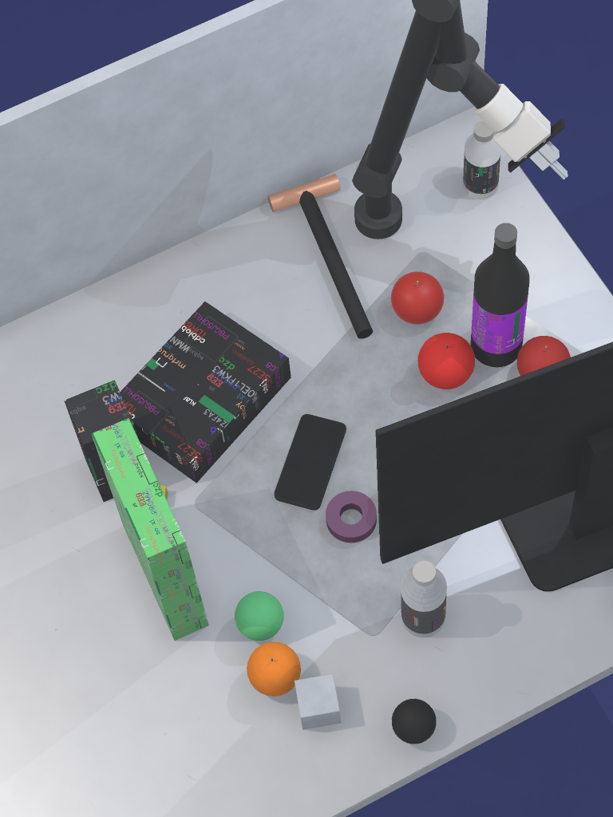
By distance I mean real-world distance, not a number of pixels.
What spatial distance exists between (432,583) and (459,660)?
157 mm

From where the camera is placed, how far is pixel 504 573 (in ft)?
8.178

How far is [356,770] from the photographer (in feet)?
7.790

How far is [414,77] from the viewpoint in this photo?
239.4 centimetres

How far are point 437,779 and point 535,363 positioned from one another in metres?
0.908

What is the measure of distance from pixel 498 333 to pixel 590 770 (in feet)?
3.125

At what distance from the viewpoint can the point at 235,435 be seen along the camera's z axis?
2600 millimetres

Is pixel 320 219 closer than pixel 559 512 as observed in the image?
No

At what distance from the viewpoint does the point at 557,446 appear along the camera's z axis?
2.267 meters

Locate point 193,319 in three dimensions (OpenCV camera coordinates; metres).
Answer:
(-0.165, -0.130, 2.636)

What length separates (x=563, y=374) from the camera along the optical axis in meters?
2.095

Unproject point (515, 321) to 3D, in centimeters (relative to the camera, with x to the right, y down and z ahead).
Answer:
(29.3, -12.3, 253.4)

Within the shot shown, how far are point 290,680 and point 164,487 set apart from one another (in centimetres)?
34.9

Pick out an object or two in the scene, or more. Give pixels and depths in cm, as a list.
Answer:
- phone (310,462): 257.6 cm
- bottle (500,301): 247.8 cm

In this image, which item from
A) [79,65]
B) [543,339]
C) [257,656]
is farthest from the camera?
[79,65]

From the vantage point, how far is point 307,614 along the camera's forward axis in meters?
2.479

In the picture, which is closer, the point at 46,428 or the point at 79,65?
the point at 46,428

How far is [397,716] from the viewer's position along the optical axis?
2.355 metres
